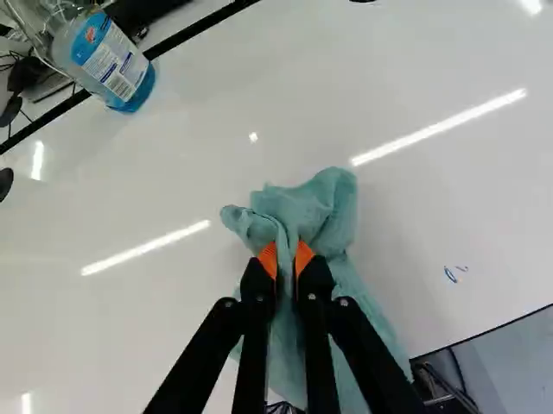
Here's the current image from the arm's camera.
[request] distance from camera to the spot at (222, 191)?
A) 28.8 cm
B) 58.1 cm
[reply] A
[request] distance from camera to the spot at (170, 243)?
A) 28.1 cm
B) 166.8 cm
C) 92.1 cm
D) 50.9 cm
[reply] A
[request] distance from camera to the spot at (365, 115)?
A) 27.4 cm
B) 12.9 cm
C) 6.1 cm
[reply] A
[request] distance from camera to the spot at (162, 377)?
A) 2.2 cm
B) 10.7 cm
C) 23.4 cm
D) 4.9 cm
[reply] C
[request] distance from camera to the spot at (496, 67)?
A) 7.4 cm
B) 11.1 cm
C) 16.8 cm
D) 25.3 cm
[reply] D
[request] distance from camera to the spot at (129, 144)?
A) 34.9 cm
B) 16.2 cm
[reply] A
